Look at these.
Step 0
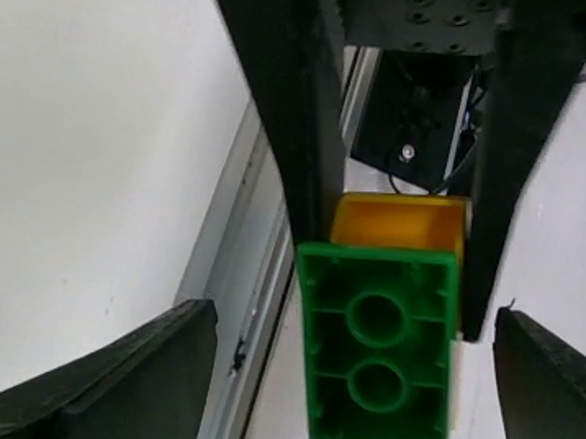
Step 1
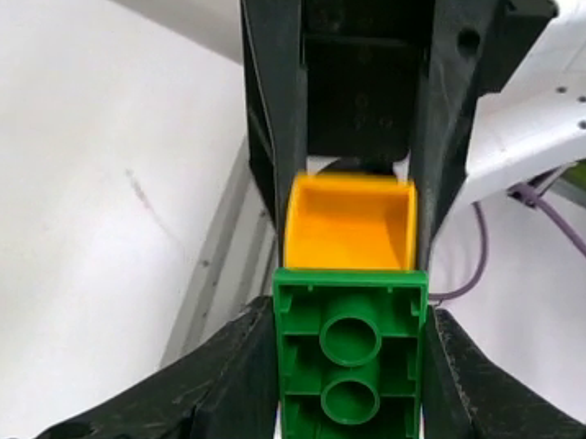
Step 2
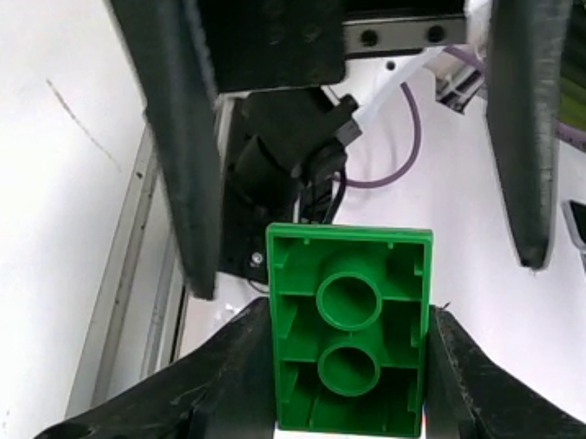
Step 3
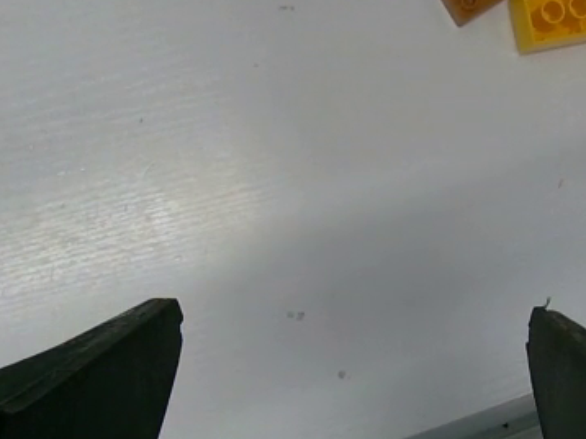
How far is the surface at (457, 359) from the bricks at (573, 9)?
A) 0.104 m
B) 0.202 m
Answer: B
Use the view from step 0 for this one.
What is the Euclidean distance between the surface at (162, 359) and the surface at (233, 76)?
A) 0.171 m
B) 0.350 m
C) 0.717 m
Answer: B
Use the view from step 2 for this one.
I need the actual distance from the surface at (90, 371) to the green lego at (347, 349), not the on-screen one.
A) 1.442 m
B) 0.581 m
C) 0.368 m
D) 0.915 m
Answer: C
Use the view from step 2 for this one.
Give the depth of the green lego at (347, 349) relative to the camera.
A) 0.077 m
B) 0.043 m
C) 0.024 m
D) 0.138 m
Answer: D
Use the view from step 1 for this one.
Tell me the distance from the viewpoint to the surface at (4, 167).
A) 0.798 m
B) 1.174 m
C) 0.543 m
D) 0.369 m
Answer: C
